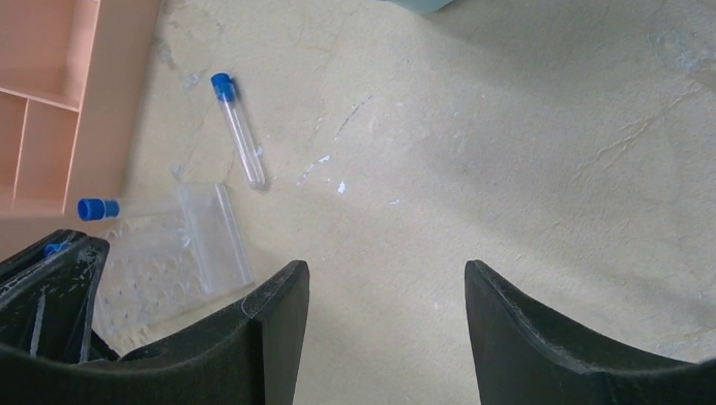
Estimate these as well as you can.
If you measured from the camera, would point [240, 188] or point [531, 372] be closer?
Point [531, 372].

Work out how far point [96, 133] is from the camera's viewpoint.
Around 36 centimetres.

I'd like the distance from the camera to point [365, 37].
Around 27 centimetres.

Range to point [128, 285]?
Around 39 centimetres.

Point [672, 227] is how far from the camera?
Around 19 centimetres.

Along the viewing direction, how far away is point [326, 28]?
Around 28 centimetres.

